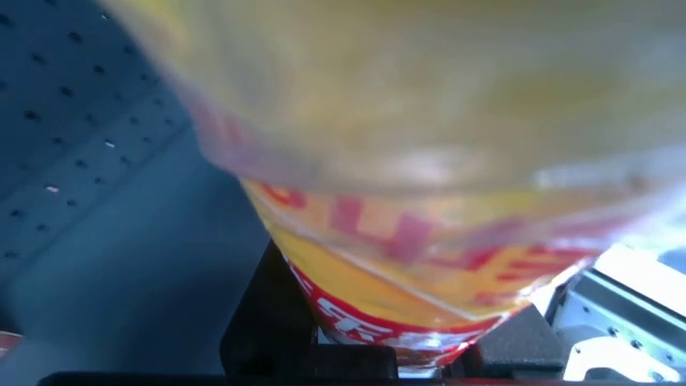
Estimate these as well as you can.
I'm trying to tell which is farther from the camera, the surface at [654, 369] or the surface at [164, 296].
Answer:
surface at [654, 369]
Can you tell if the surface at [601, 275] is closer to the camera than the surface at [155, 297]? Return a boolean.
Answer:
False
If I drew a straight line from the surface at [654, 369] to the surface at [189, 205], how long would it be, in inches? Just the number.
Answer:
20.1
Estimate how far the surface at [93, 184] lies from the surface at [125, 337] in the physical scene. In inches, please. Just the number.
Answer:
4.7
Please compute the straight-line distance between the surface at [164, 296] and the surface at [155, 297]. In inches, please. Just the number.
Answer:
0.2
